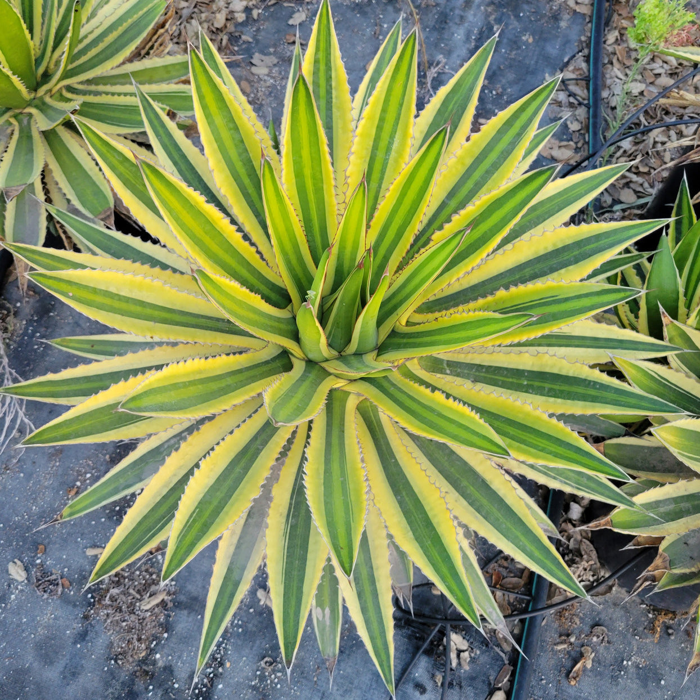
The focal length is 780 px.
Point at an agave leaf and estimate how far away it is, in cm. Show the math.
Location: (546, 383)
Opposite edges: (422, 358), (676, 410)
Span in the image = sqrt((676 - 422)**2 + (410 - 358)**2) = 259 px
Real span ~ 31.0 cm
Depth = focal length * real span / span in the image = 780 * 31.0 / 259 = 93.4 cm
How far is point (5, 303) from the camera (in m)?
1.390
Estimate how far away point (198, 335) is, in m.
0.943
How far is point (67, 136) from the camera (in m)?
1.184
